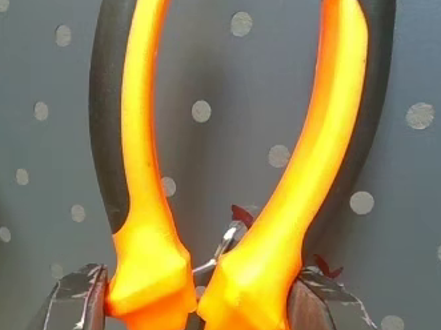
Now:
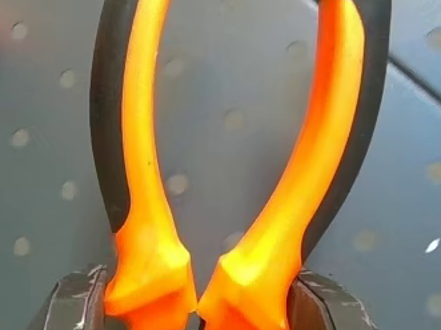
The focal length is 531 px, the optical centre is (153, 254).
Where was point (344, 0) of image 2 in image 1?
moved
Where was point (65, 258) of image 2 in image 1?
[83, 107]
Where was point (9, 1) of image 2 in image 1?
out of view
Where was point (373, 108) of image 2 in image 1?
on the gripper
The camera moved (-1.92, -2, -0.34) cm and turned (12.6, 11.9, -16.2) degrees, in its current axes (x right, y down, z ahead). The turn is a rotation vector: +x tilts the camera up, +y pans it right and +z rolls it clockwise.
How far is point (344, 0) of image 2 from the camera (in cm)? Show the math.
Same point in image 1: it moved, so can't triangulate
Estimated depth ~ 10.0 cm
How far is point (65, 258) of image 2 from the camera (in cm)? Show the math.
Same point in image 1: (83, 107)
Lens distortion: small
Without the rotation = (83, 107) rotated by (-12.6, -11.9, 16.2) degrees = (1, 194)
Shift in x = 1 - 65 = -64 px
Pixels from centre = 1 - 153 = -152 px
Depth = (focal length * move right - pixels from centre * move ahead) / shift = (531 * (-1.92) - (-152) * (-0.34)) / (-64) = (-1019.52 - 51.68) / (-64) = -1071.2 / (-64) = 16.7 cm
